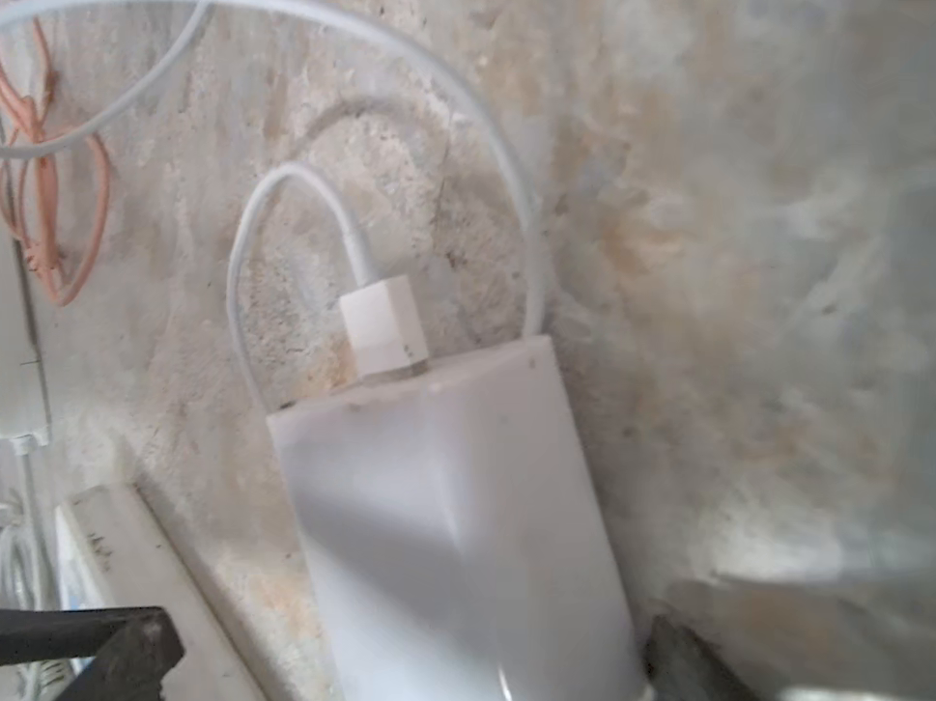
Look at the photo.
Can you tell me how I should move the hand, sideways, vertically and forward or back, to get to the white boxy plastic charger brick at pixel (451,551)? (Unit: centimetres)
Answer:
0.8 cm right; 2.2 cm up; 0.0 cm back
